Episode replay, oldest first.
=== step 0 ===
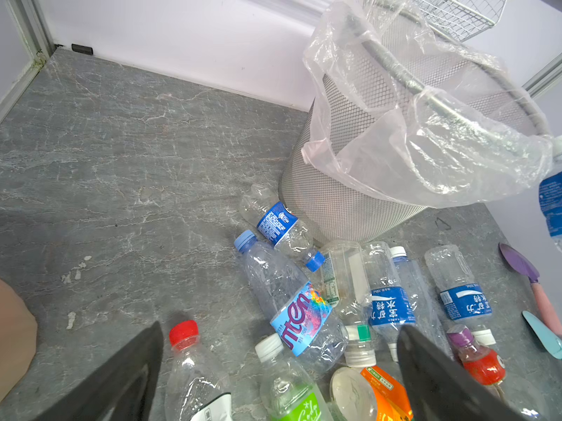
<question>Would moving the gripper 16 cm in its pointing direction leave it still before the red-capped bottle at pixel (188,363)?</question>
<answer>No.</answer>
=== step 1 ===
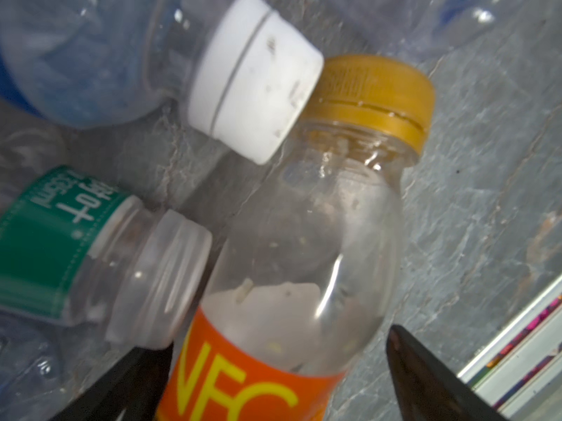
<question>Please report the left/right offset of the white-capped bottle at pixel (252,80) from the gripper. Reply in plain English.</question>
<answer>The horizontal offset in the image from the tool tip to the white-capped bottle at pixel (252,80) is 0.4 cm left.</answer>
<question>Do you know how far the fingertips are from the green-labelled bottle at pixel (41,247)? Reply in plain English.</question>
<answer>From the fingertips, the distance to the green-labelled bottle at pixel (41,247) comes to 8.0 cm.</answer>
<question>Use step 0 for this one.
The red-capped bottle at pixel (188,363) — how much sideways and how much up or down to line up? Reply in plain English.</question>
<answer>Lining the jaws up with the red-capped bottle at pixel (188,363) requires a translation of 9.1 cm left and 16.9 cm down.</answer>
